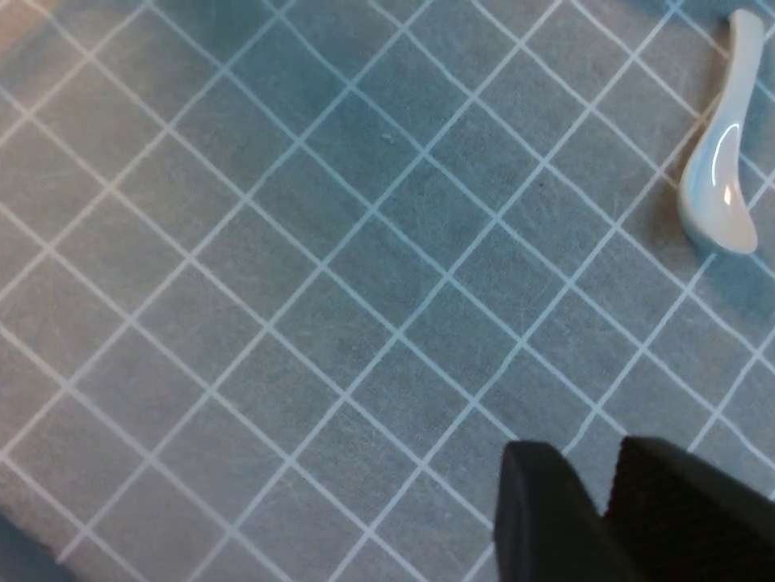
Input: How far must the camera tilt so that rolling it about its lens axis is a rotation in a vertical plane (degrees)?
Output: 74
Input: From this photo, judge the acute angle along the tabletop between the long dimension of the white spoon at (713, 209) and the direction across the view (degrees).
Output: 76
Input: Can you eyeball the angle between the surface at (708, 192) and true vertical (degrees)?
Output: 75
